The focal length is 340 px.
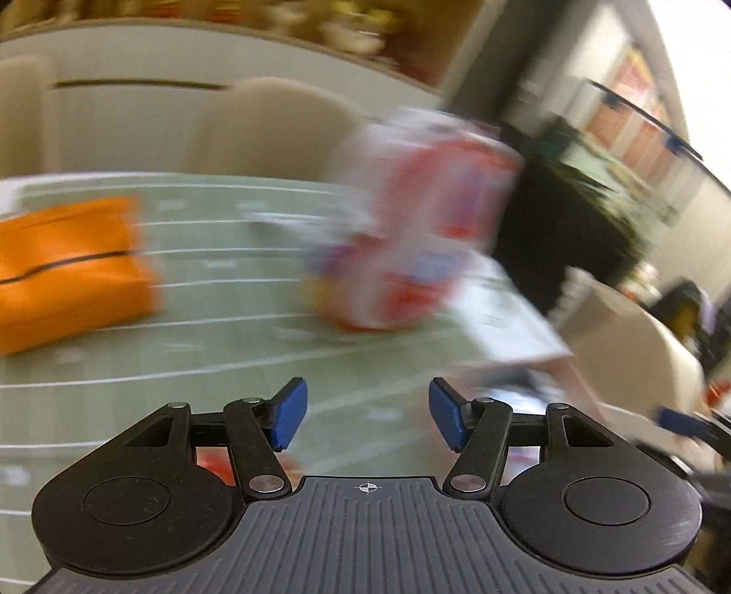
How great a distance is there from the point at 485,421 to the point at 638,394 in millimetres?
640

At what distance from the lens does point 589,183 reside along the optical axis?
1.734m

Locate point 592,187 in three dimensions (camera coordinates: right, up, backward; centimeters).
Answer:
(142.4, 71.5, -172.1)

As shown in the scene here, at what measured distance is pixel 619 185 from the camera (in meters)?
1.602

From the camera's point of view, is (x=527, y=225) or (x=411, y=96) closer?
(x=411, y=96)

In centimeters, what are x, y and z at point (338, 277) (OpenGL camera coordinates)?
(-2.1, 1.8, -26.0)

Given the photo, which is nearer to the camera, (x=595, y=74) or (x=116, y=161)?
(x=116, y=161)

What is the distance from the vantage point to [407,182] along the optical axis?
0.765 ft

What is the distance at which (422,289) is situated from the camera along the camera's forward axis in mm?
302

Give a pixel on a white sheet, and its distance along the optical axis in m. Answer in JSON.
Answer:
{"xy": [502, 315], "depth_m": 0.461}

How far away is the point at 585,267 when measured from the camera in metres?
1.718

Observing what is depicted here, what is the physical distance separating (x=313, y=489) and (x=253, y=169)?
0.711 m

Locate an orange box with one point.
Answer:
(68,274)

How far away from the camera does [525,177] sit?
200.1 cm

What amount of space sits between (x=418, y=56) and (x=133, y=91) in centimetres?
109.9

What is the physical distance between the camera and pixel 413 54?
45.82 inches

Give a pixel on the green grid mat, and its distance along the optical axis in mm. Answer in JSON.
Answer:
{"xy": [219, 365], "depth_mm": 242}

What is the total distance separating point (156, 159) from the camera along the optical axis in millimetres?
891

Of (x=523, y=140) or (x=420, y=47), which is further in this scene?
(x=523, y=140)

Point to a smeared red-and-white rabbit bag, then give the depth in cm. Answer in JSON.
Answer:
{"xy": [411, 237], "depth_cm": 25.5}

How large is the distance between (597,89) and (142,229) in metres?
2.740
